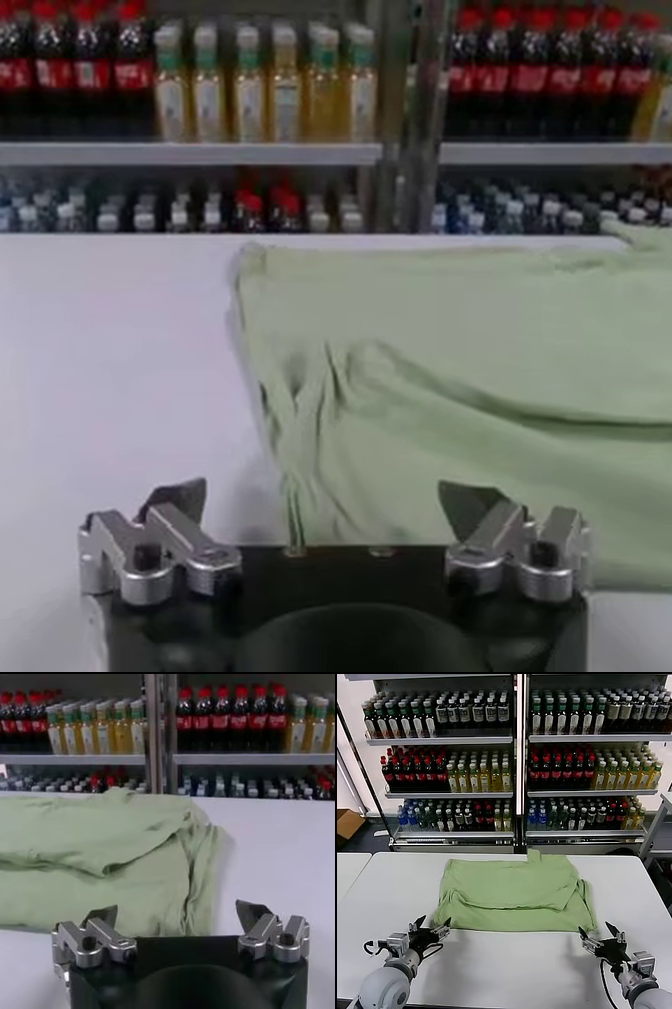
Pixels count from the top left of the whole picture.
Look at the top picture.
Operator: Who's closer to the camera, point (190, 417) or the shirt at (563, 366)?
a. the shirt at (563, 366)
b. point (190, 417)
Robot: b
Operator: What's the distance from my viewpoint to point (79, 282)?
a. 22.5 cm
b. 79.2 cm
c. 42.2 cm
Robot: c
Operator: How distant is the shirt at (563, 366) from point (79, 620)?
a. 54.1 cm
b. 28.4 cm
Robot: b
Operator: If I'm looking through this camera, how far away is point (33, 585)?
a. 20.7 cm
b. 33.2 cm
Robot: a
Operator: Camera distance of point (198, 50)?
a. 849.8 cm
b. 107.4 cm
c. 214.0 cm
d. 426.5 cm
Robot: b
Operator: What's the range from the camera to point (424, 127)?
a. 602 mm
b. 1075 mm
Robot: b
